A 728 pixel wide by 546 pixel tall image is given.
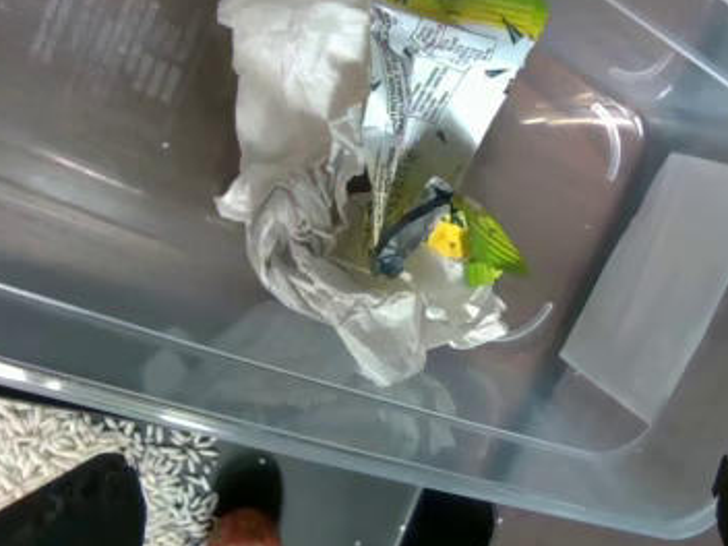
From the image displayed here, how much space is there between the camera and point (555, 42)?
228 mm

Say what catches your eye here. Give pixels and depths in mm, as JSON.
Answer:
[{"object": "crumpled tissue", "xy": [315, 104], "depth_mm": 184}]

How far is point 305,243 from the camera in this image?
0.184 m

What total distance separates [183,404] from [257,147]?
90 millimetres

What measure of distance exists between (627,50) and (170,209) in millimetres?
152

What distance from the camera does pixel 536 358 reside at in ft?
0.889

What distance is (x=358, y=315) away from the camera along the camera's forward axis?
0.605 ft

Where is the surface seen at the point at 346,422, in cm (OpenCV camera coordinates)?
(-0.4, 3.6, 16.3)

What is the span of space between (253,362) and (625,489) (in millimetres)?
125

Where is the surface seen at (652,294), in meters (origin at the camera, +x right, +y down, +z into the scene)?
(0.103, 0.008, 0.232)

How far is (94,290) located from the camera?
22.2cm

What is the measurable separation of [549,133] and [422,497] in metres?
0.153

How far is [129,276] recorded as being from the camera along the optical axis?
0.733ft

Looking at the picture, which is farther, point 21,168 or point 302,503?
point 302,503

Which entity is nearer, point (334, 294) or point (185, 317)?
point (334, 294)

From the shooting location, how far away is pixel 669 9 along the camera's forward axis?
0.158 metres

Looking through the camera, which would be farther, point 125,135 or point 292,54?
point 125,135

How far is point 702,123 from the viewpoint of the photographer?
0.223 meters
